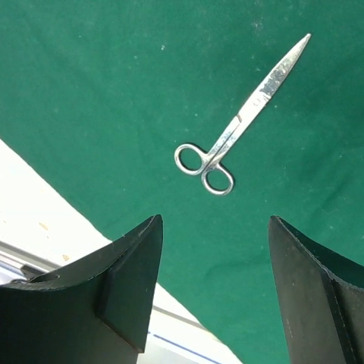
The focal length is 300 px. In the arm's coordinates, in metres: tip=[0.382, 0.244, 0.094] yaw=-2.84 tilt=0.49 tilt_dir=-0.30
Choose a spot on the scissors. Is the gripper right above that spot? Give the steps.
Scissors: at (236, 126)
Where the gripper would land: (262, 152)
Offset right in the image ≈ -0.020 m
Offset up in the image ≈ 0.017 m
Image right, in the arm's axes = (cos(yaw), sin(yaw)) = (cos(-2.84), sin(-2.84)) = (-0.955, -0.297)
Image up, in the arm's axes = (-sin(yaw), cos(yaw)) = (0.297, -0.955)
Move = offset right · image right + offset up · image up = -0.020 · (-0.955, -0.297) + 0.017 · (0.297, -0.955) = (0.024, -0.010) m
Target = tip + move = (0.382, 0.244) + (0.024, -0.010) = (0.406, 0.234) m
Length of the move = √(0.024² + (-0.010)²) = 0.026 m
Lined up (within 0.02 m)? 0.026 ≥ 0.02, so no
